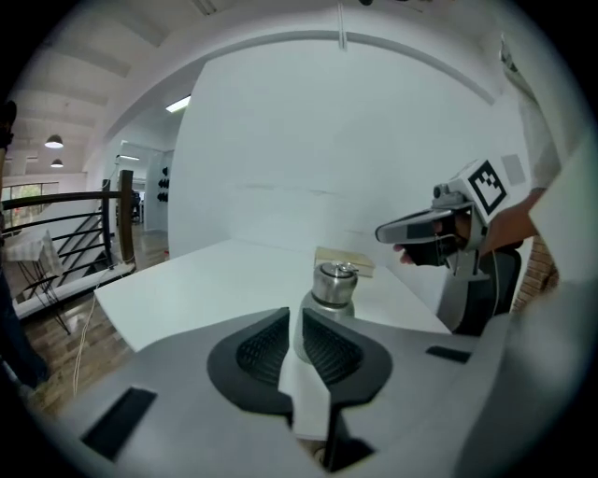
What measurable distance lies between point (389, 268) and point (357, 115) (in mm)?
766

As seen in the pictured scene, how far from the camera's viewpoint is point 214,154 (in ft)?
2.131

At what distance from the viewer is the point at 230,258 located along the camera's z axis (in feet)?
1.601

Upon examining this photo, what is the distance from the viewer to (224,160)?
25.50 inches

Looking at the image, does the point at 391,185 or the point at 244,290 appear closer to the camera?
the point at 244,290

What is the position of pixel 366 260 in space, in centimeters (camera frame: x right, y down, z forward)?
(28.1, 8.8, 54.7)

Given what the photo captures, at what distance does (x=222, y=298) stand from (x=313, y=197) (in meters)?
0.525

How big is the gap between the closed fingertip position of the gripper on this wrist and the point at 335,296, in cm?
5.2

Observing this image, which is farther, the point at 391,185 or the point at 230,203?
the point at 230,203

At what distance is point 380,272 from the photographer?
1.802ft

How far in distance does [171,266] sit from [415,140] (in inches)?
44.42

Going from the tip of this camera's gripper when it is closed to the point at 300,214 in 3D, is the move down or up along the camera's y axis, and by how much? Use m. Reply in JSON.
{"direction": "up", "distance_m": 0.167}

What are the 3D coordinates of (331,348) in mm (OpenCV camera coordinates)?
(20, 66, 71)

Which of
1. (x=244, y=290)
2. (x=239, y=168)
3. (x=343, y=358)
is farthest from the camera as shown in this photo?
(x=239, y=168)

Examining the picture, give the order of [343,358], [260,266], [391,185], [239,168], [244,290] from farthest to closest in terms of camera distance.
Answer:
[239,168] > [391,185] > [260,266] > [244,290] > [343,358]

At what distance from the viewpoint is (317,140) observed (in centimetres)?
57.0

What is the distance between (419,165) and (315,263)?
0.687 meters

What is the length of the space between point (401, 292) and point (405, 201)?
424 mm

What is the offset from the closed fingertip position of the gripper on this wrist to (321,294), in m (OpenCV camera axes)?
(0.018, 0.010, 0.043)

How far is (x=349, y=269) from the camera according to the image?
0.530 ft

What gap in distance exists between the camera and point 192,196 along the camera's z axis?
0.713m

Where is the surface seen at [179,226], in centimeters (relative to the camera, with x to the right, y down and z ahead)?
(-77.8, -8.1, 76.5)

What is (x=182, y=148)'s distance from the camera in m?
0.671

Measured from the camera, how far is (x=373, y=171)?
1.839 ft

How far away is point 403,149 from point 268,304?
832mm

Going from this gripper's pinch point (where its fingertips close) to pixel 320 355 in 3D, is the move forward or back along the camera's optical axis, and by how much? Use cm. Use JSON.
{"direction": "back", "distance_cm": 3.1}

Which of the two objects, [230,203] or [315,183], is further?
[230,203]
